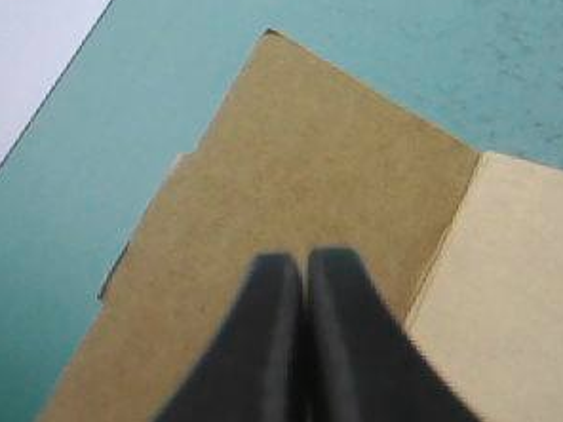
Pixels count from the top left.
farther one between pixel (162, 324) and pixel (18, 69): pixel (18, 69)
closer one (pixel (86, 88), pixel (381, 192)): pixel (381, 192)
depth to pixel (314, 403): 11.1 cm
pixel (360, 238) z distance from camera: 35.3 cm
